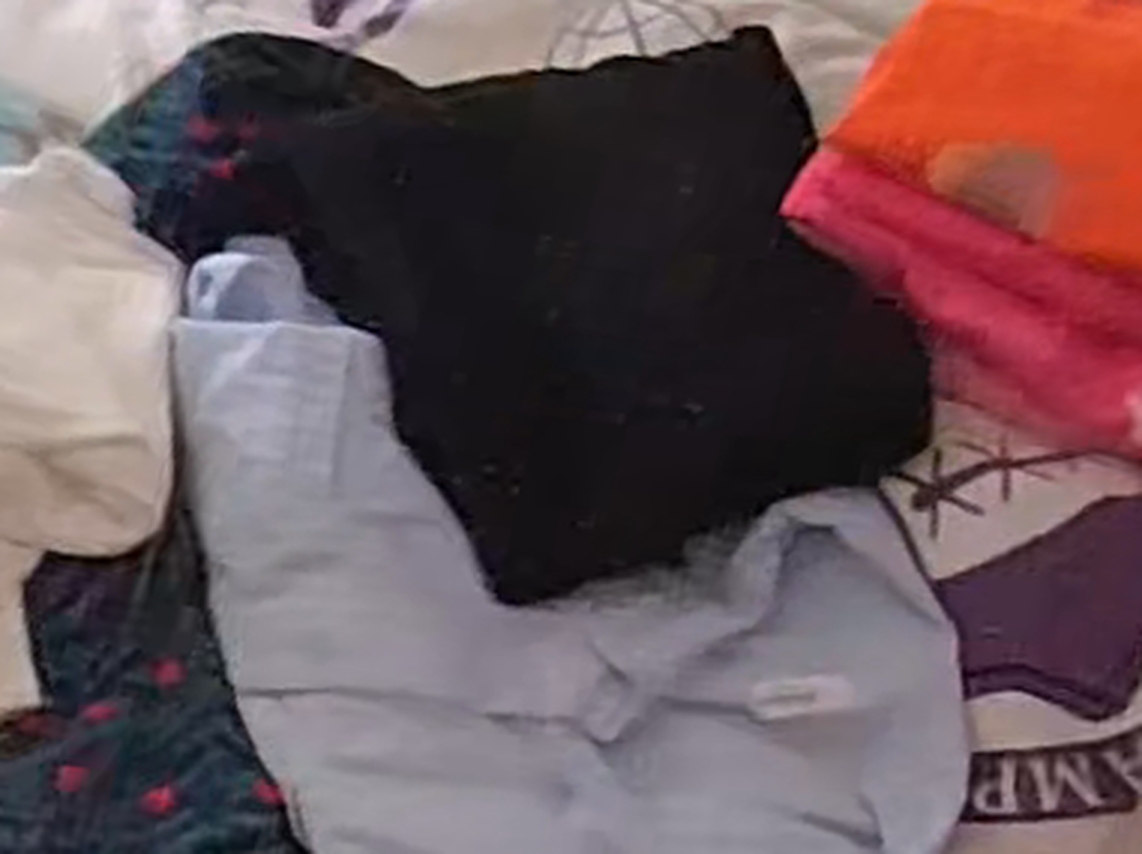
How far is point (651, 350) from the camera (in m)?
0.734
